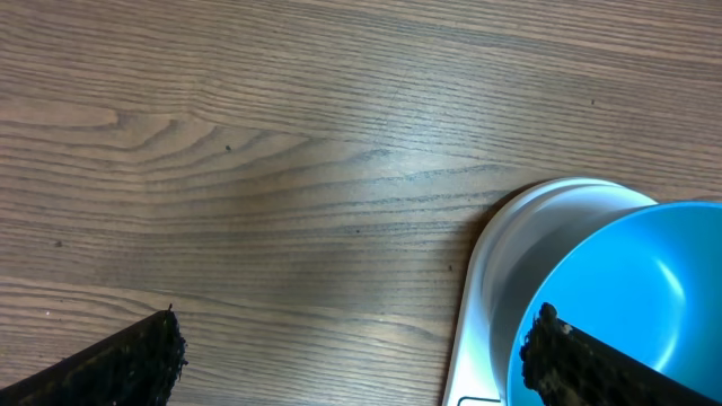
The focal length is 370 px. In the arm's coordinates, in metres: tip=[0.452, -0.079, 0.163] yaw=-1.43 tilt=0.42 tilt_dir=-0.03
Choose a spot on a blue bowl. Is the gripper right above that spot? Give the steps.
Blue bowl: at (633, 287)
Going straight down, the gripper lands at: (343, 241)
Error right in the image ~ 0.180 m
Error up in the image ~ -0.021 m
Image right, in the arm's axes = (cos(yaw), sin(yaw)) = (cos(-1.43), sin(-1.43)) = (0.140, -0.990)
Image up, in the arm's axes = (-sin(yaw), cos(yaw)) = (0.990, 0.140)
Move = error right * image right + error up * image up = 0.180 * (0.140, -0.990) + (-0.021) * (0.990, 0.140) = (0.004, -0.181) m
Goal = tip + move = (0.452, -0.079) + (0.004, -0.181) = (0.456, -0.260) m
Distance to move = sqrt(0.004**2 + (-0.181)**2) = 0.181 m
Lined up (within 0.02 m)? 0.181 >= 0.02, so no
